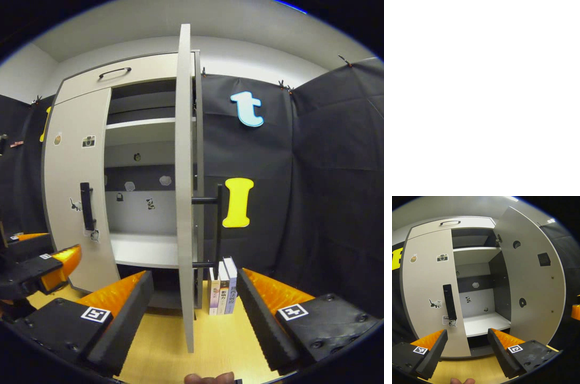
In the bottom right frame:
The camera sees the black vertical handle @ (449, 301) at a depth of 27.1 centimetres.
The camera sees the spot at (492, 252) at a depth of 44.8 centimetres.
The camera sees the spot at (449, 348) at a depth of 30.7 centimetres.
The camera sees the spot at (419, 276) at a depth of 26.1 centimetres.
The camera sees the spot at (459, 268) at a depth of 63.6 centimetres.
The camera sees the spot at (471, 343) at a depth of 47.2 centimetres.
